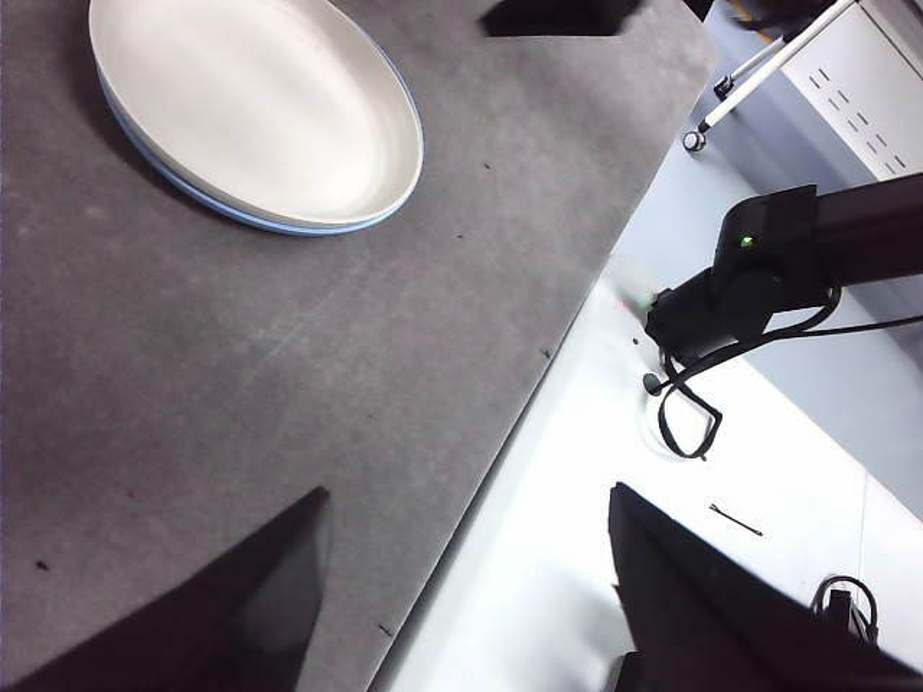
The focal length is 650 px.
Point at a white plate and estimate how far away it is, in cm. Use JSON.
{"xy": [260, 108], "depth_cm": 42.0}
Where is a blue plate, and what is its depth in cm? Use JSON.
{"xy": [310, 227], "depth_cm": 39.1}
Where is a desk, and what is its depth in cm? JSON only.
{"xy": [218, 405], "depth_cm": 33.6}
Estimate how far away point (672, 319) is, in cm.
51.2
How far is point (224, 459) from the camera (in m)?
0.327
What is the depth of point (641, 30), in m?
0.745
